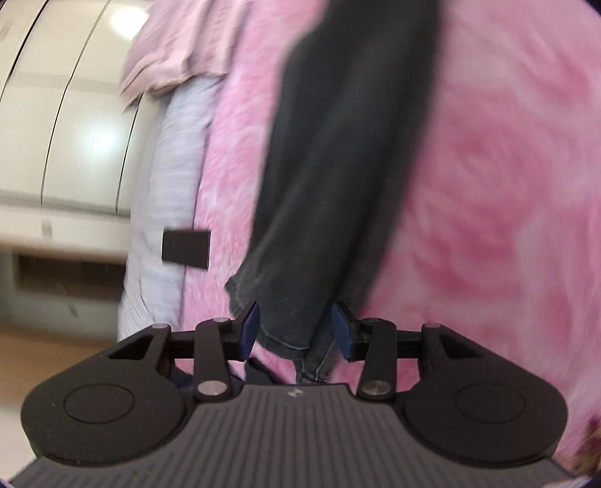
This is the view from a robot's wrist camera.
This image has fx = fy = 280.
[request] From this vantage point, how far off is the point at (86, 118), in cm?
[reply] 139.6 centimetres
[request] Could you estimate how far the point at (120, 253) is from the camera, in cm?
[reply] 169.7 centimetres
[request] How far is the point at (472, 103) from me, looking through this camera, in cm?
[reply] 12.9 centimetres
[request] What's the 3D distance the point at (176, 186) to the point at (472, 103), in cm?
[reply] 59.7 centimetres
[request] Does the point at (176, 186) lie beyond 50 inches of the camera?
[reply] no
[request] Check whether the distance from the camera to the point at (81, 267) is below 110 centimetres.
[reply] no
